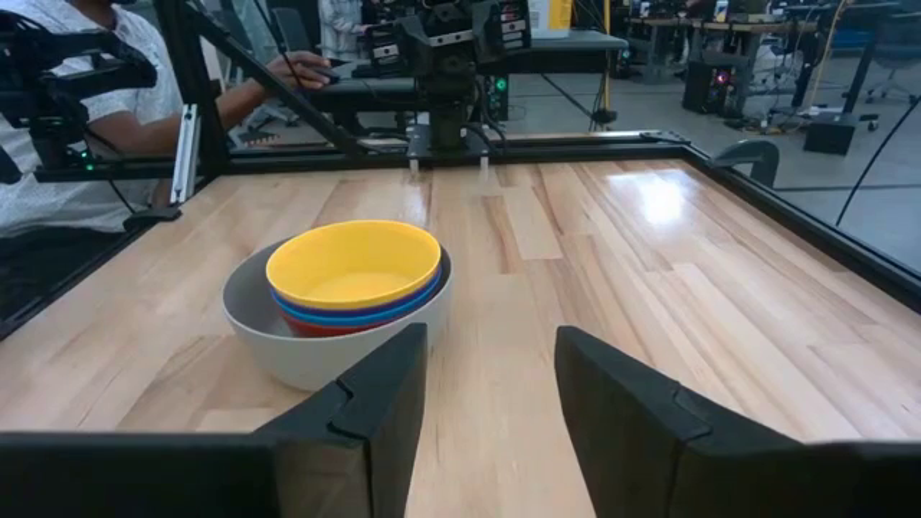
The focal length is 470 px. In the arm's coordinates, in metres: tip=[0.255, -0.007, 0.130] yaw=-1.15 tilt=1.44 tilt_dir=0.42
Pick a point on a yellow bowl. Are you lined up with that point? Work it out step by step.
Yellow bowl: pixel (353, 265)
Spot straight below the gripper: below the image
Offset right in the image ~ -0.095 m
Offset up in the image ~ 0.232 m
Image right, in the arm's axes = (cos(yaw), sin(yaw)) = (cos(-1.15), sin(-1.15)) = (0.408, -0.913)
Image up, in the arm's axes = (-sin(yaw), cos(yaw)) = (0.913, 0.408)
Move = offset right * image right + offset up * image up = -0.095 * (0.408, -0.913) + 0.232 * (0.913, 0.408) = (0.173, 0.181) m
New position = tip + move = (0.255, -0.007) + (0.173, 0.181) = (0.428, 0.174) m
Length of the move = sqrt(0.173**2 + 0.181**2) = 0.250 m
Lined up (within 0.02 m)? 0.250 >= 0.02, so no
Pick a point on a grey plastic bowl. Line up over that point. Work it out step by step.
Grey plastic bowl: pixel (305, 360)
Spot straight below the gripper: below the image
Offset right in the image ~ -0.103 m
Offset up in the image ~ 0.126 m
Image right, in the arm's axes = (cos(yaw), sin(yaw)) = (cos(-1.15), sin(-1.15)) = (0.408, -0.913)
Image up, in the arm's axes = (-sin(yaw), cos(yaw)) = (0.913, 0.408)
Move = offset right * image right + offset up * image up = -0.103 * (0.408, -0.913) + 0.126 * (0.913, 0.408) = (0.073, 0.145) m
New position = tip + move = (0.255, -0.007) + (0.073, 0.145) = (0.328, 0.138) m
Length of the move = sqrt(0.073**2 + 0.145**2) = 0.162 m
Lined up before the move (within 0.02 m)? 0.162 >= 0.02, so no
